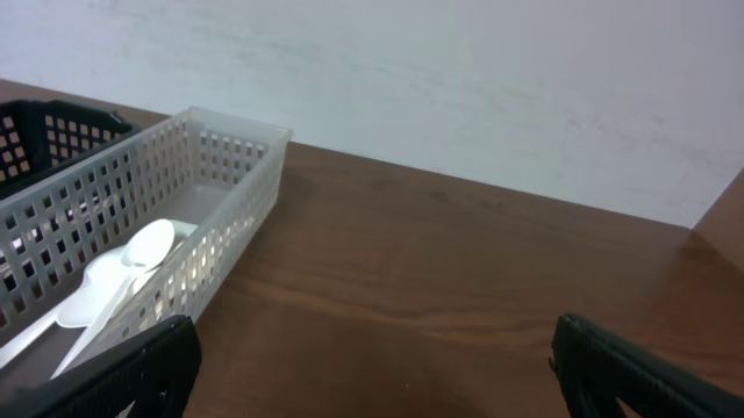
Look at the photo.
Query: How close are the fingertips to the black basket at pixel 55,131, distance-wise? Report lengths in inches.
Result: 16.5 inches.
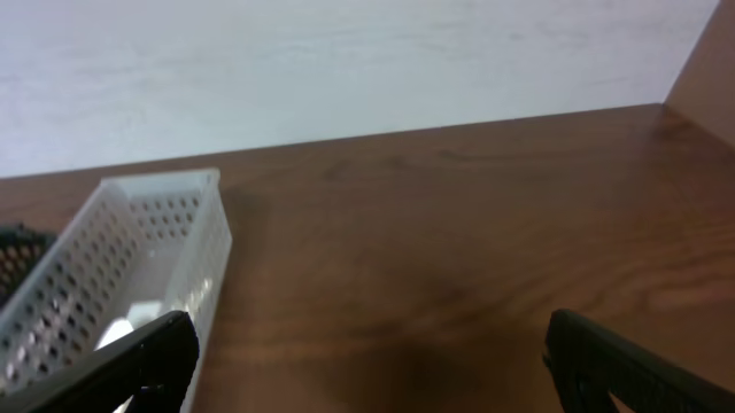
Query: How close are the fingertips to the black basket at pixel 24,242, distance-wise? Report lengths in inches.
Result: 15.1 inches.
